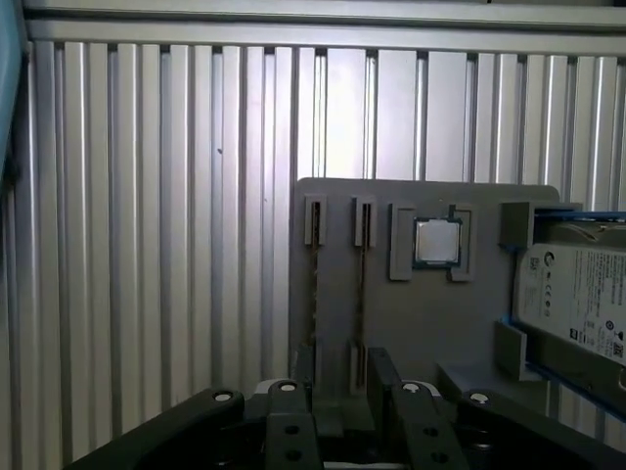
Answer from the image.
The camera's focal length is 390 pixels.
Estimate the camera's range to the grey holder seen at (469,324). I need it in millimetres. Roughly 300 millimetres.
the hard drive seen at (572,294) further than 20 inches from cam No.
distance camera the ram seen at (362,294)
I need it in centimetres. Roughly 29.3 centimetres.
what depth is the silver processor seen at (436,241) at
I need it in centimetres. Roughly 28.5 centimetres.
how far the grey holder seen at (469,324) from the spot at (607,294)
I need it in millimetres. Roughly 107 millimetres.
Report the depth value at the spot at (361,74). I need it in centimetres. Roughly 29.5 centimetres.
